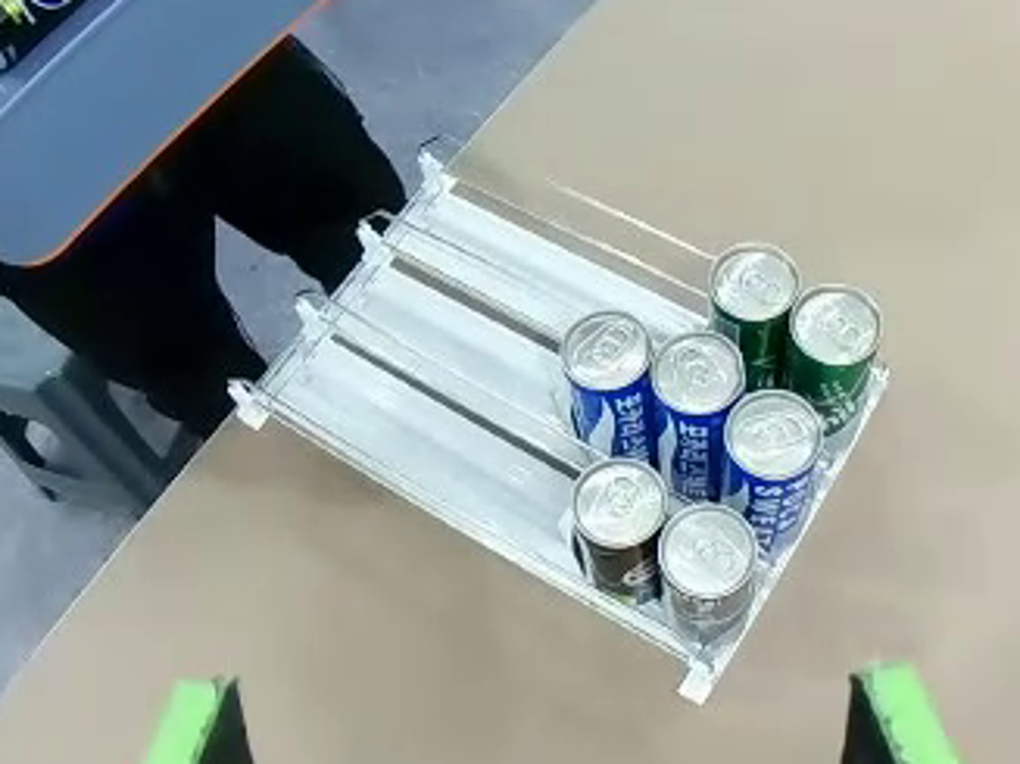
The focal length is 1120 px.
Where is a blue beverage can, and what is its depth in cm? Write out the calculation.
Location: (603, 353)
Opposite edges: (572, 393), (649, 385)
Span in the image = sqrt((649 - 572)^2 + (393 - 385)^2) = 77 px
Real span: about 4.3 cm
Depth = focal length * real span / span in the image = 1120 * 4.3 / 77 = 62.5 cm
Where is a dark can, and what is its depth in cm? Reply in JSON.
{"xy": [7, 10], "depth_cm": 57.8}
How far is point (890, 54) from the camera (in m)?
0.877
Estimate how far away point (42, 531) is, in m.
1.741
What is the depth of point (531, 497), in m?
0.725
